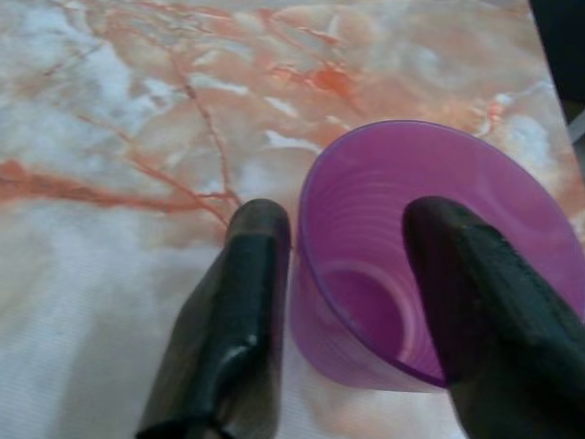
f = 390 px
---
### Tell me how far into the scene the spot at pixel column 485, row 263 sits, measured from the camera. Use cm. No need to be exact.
about 7cm

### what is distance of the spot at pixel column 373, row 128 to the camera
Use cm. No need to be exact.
about 12cm

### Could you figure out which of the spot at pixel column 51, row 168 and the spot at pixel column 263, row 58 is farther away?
the spot at pixel column 263, row 58

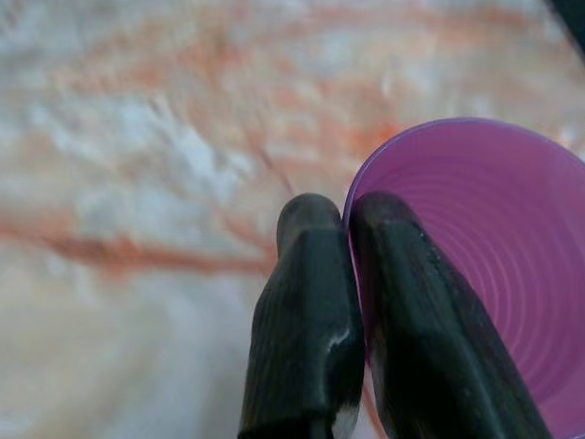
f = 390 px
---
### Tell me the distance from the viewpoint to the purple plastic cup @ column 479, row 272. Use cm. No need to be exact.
about 14cm

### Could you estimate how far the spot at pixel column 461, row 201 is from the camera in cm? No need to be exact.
about 13cm

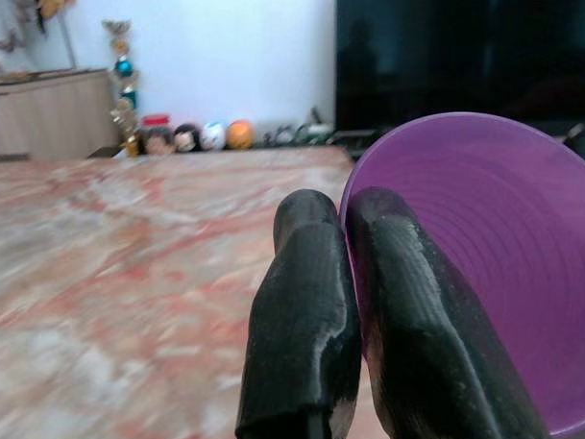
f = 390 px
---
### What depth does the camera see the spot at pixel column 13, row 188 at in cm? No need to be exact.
about 76cm

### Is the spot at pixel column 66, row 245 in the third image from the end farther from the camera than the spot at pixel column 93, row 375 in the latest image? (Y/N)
N

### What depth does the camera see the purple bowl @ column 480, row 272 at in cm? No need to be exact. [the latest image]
about 13cm

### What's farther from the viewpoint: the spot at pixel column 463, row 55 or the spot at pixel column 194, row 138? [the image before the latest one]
the spot at pixel column 463, row 55

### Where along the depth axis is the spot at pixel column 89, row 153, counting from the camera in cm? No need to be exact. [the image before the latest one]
about 26cm

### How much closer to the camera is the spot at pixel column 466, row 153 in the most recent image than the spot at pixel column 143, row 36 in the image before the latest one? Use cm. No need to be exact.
27cm

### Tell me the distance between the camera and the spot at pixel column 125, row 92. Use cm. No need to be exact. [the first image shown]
about 23cm

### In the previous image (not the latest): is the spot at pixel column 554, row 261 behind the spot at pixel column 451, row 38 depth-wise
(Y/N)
N

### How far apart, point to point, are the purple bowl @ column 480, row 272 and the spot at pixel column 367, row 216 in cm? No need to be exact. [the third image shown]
about 7cm

